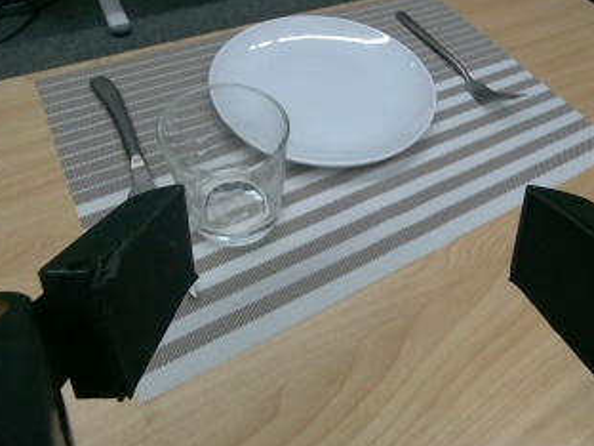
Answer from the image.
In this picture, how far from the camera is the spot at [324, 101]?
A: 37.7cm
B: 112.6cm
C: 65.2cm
A
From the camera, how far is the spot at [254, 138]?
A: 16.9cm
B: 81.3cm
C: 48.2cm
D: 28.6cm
D
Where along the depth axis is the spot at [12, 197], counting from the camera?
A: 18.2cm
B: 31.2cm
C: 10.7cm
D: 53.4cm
B
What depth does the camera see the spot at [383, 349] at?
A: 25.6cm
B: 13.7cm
A
